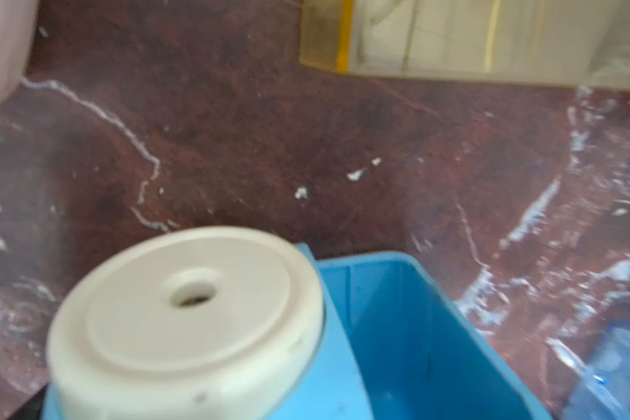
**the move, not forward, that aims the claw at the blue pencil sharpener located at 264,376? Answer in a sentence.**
Jog 0.2 centimeters to the left and 3.6 centimeters up.

